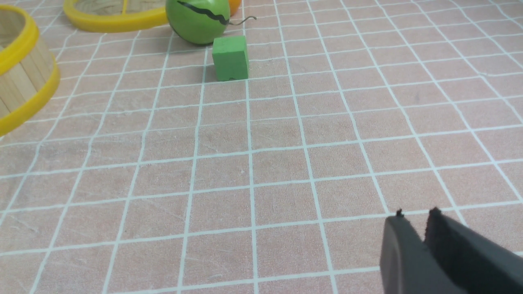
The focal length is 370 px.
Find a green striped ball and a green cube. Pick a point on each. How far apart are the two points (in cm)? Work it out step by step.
Green striped ball: pixel (198, 20), depth: about 44.0 cm
Green cube: pixel (231, 58), depth: about 39.6 cm
Offset in the image plane: about 7.0 cm
Depth offset = 44.0 - 39.6 = 4.4 cm
Total distance = sqrt(offset in the image plane^2 + depth offset^2) = sqrt(7.0^2 + 4.4^2) = 8.3 cm
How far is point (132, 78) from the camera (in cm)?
42.8
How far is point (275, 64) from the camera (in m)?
0.431
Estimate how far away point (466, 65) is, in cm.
39.8
